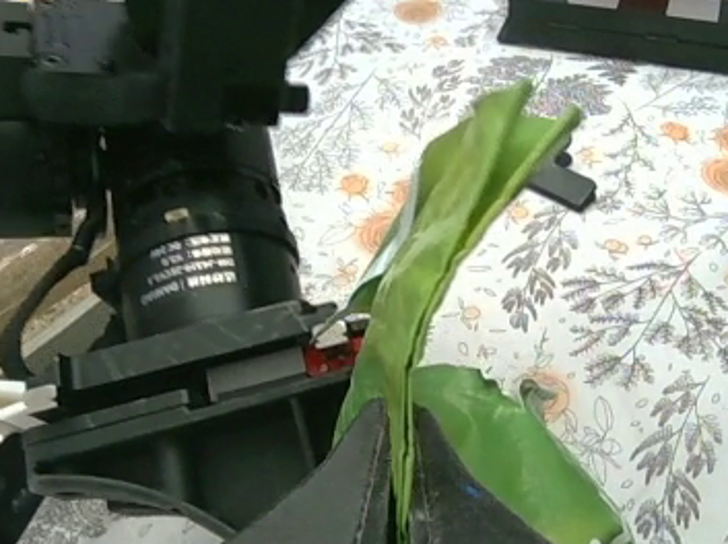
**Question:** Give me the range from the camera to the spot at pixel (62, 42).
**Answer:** 24.3 centimetres.

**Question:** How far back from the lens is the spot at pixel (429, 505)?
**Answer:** 9.1 centimetres.

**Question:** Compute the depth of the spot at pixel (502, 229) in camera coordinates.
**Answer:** 48.4 centimetres.

